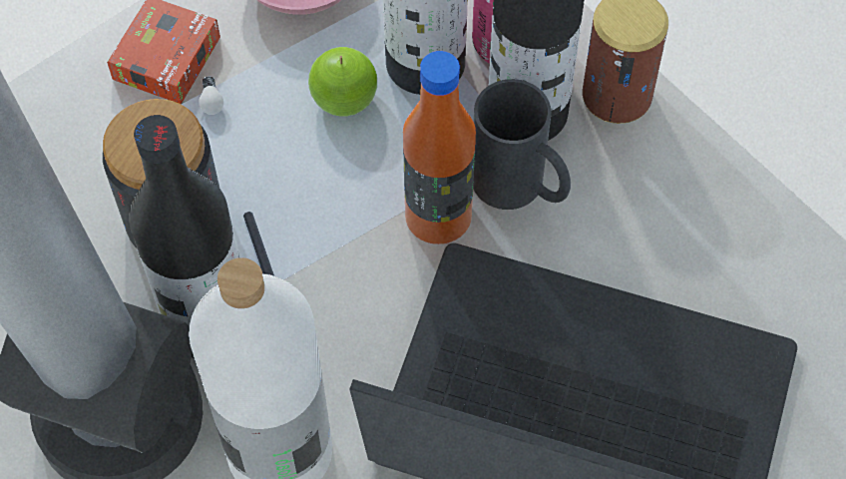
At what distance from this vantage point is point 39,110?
57.66 inches

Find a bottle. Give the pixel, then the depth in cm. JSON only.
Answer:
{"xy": [178, 223], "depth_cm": 115.8}

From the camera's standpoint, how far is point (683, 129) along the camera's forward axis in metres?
1.452

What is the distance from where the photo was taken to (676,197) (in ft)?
4.649

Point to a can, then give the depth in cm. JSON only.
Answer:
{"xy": [624, 58], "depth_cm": 136.0}

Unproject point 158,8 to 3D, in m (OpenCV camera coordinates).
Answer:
(-0.251, -0.219, 1.483)

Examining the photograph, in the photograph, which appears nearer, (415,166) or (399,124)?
(415,166)

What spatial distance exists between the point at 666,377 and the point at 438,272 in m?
0.216

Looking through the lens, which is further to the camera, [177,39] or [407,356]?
[177,39]

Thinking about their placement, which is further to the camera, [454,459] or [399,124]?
[399,124]

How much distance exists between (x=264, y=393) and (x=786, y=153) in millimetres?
1421

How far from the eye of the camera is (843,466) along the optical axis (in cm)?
129.3

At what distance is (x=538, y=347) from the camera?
1332 millimetres

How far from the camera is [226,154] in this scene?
144.0cm

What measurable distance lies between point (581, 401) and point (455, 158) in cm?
23.0

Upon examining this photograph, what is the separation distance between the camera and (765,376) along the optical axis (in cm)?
131.9

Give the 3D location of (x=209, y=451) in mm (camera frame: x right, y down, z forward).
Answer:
(-178, 176, 1301)

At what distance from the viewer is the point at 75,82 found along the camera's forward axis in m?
1.480

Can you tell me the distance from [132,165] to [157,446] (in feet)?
0.752
